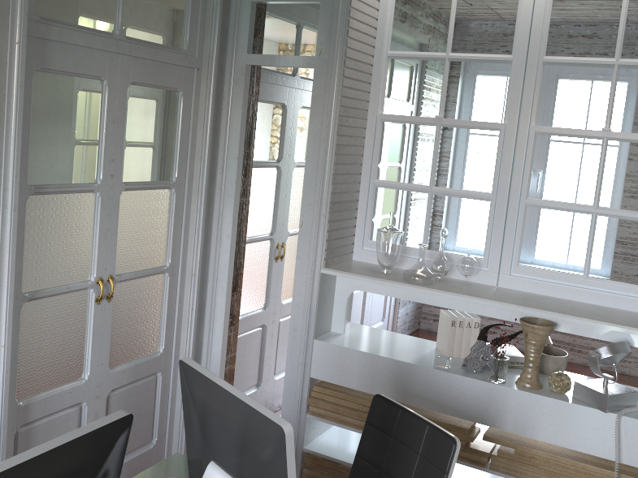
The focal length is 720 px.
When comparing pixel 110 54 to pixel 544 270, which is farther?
pixel 544 270

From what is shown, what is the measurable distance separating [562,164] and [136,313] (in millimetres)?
2039

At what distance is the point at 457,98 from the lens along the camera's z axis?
3.40 metres

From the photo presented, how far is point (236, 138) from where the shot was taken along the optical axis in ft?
11.6

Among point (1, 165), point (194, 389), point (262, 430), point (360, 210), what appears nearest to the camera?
point (262, 430)

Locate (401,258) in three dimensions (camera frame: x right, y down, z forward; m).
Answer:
(0.41, 0.09, 3.57)

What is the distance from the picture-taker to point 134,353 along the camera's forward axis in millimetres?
3353

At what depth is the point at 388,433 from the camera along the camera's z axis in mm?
2564

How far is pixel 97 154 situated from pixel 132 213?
36cm

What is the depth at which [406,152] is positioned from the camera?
3539mm

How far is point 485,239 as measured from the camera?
339cm

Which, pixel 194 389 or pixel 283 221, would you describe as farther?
pixel 283 221

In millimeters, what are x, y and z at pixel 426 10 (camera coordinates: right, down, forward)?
(513, -1097, 3430)

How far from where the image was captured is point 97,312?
3.06 meters

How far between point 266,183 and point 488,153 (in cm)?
138

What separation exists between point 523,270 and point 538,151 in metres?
0.54

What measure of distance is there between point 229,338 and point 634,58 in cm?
235

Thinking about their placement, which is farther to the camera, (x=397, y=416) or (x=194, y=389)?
(x=397, y=416)

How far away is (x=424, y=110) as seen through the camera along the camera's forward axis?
11.4 feet

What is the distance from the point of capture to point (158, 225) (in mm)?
3363

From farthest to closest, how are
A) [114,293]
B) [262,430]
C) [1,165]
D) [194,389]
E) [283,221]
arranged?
[283,221]
[114,293]
[1,165]
[194,389]
[262,430]

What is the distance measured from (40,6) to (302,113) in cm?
213

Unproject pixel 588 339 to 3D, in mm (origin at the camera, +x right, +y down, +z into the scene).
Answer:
(2384, 888, 6526)
